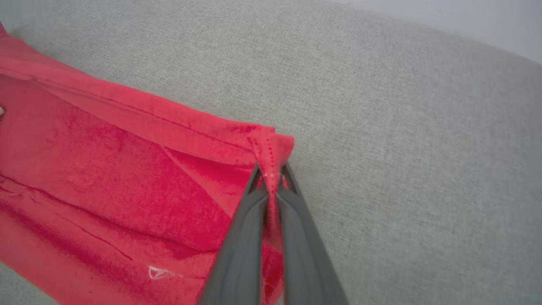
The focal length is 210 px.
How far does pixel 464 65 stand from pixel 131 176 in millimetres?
355

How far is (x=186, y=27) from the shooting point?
23.7 centimetres

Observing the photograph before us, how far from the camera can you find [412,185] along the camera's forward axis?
16.4 centimetres

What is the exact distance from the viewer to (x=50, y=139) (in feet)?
0.597

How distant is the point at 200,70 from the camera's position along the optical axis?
208mm

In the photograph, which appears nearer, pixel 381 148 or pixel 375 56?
pixel 381 148

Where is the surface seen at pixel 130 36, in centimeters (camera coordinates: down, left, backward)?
(-13.0, 16.0, -23.3)

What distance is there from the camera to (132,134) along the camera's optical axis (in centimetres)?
18.3

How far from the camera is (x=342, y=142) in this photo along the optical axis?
17.7cm

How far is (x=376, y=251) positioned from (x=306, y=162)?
8.2 centimetres

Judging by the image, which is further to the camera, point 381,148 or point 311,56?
point 311,56

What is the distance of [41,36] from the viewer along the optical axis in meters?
0.242

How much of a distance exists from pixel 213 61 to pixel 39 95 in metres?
0.180

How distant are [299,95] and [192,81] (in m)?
0.106

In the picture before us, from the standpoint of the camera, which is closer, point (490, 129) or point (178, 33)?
point (490, 129)

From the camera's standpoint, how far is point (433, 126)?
185 millimetres

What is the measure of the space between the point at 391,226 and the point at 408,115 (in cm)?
10.4

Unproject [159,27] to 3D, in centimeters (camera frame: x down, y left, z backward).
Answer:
(-14.3, 12.9, -23.8)

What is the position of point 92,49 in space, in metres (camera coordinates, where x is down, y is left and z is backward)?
(-0.113, 0.201, -0.226)

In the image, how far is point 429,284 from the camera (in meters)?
0.139

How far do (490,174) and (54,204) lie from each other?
1.193 feet
